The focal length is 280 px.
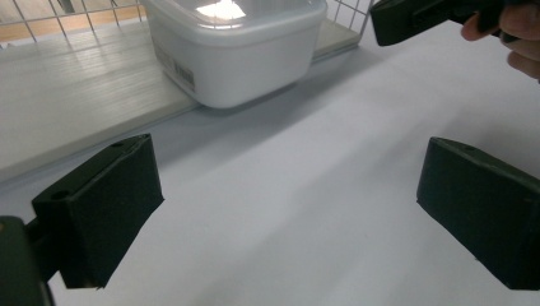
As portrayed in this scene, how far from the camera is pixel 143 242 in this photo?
15.6 centimetres

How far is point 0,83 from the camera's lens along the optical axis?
21.6cm

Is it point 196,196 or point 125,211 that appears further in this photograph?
point 196,196

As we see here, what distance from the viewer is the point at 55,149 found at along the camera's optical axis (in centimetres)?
17.5

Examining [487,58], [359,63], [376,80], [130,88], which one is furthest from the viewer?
[487,58]

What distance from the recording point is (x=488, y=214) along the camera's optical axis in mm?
72

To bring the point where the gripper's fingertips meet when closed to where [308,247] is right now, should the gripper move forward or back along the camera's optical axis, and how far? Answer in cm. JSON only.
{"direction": "forward", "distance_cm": 5.2}

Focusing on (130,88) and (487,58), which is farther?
(487,58)

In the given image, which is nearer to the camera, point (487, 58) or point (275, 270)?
point (275, 270)

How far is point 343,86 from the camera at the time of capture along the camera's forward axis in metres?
0.286

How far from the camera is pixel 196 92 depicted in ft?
0.693

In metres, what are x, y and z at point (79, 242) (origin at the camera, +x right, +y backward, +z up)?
(-0.040, -0.058, -0.019)

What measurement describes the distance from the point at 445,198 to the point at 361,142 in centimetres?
15.0

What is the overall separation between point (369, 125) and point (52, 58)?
29.3 cm

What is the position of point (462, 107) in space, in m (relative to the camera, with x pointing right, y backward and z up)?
(0.198, -0.282, 0.047)

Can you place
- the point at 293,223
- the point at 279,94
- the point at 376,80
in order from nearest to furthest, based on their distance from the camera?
the point at 293,223, the point at 279,94, the point at 376,80

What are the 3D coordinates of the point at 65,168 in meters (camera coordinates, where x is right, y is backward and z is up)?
(-0.136, -0.182, -0.010)

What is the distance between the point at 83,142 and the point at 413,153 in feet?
0.812

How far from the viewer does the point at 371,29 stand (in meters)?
0.386

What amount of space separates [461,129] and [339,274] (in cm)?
19.6

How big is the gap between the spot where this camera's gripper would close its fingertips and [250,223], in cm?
7.5

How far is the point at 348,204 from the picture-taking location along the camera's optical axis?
0.615 feet

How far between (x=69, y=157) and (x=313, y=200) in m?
0.166

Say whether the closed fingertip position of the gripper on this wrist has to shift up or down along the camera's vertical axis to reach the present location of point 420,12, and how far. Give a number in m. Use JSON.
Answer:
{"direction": "up", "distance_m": 0.081}

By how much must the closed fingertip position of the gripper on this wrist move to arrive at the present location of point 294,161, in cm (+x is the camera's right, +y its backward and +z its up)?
(0.9, -9.8, -0.4)

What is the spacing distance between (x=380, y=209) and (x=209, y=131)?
13.9 centimetres

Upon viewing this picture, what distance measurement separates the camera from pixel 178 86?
0.230 meters
